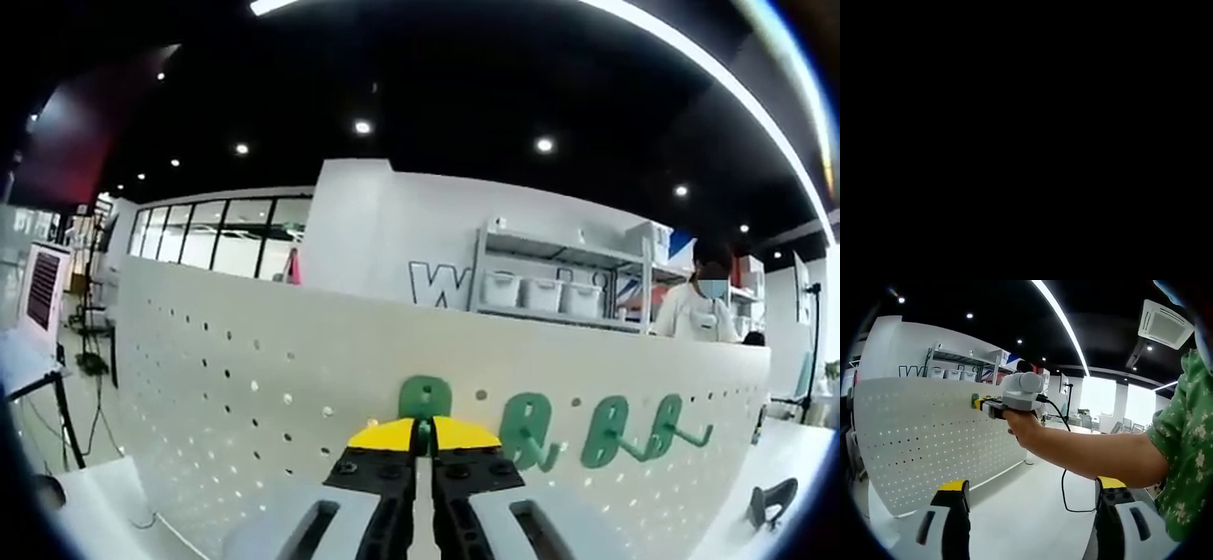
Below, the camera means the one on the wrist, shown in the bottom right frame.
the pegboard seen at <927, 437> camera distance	22.4 centimeters.
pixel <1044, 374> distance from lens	482.7 centimeters.
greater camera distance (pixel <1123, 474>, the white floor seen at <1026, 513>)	The white floor seen at <1026, 513>.
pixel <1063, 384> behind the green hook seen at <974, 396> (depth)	181.6 centimeters.
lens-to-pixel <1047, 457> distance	22.7 centimeters.
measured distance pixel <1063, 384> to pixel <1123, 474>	221.4 centimeters.
